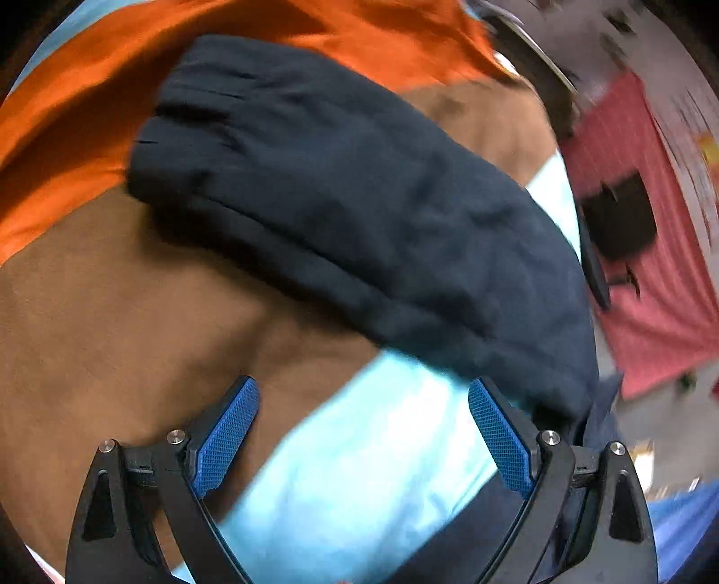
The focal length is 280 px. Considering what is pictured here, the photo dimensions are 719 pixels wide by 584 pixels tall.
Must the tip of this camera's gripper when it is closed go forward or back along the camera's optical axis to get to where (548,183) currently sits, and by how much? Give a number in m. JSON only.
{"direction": "forward", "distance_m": 0.127}

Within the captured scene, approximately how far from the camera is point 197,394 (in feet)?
0.34

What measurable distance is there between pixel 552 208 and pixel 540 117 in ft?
0.62

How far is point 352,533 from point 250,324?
0.14 metres

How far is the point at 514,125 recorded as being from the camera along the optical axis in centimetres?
26.1

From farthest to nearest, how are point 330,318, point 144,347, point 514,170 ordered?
point 514,170 → point 330,318 → point 144,347

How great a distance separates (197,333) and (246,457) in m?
0.06

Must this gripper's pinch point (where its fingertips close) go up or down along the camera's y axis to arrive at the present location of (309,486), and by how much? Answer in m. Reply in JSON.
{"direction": "down", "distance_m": 0.062}

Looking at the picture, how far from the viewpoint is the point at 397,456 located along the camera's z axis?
0.505ft

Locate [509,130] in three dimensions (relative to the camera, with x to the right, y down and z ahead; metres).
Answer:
(0.183, -0.211, 0.255)

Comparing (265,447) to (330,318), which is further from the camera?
(330,318)

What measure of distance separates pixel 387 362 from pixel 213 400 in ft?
0.33

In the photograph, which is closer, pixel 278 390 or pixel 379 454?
pixel 278 390

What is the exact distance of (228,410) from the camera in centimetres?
8.5

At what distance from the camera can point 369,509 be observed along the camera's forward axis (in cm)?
13.4

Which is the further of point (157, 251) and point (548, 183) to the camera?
point (548, 183)

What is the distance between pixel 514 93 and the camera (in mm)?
283

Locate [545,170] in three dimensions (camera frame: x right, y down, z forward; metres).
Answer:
(0.233, -0.164, 0.261)

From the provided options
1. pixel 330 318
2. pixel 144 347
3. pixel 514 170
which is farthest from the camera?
pixel 514 170

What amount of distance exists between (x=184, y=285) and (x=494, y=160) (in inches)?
11.38

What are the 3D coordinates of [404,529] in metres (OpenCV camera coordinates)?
(0.030, 0.155, 0.138)

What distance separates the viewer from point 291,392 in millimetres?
123

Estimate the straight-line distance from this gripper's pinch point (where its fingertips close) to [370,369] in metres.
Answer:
0.03

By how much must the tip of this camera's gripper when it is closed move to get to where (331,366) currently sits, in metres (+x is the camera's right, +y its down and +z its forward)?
(-0.015, -0.001, 0.009)

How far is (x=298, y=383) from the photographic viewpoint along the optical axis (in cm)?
12.6

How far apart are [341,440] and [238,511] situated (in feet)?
0.23

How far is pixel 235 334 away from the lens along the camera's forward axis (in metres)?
0.11
